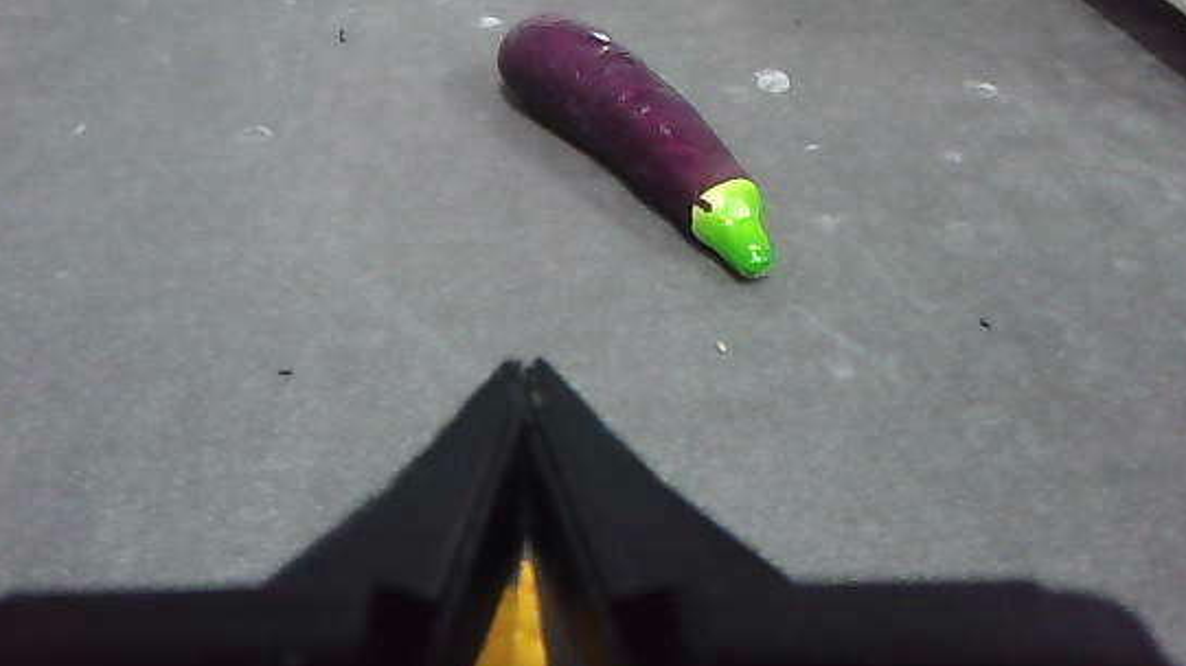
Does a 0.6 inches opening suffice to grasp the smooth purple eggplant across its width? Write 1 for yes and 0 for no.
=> 0
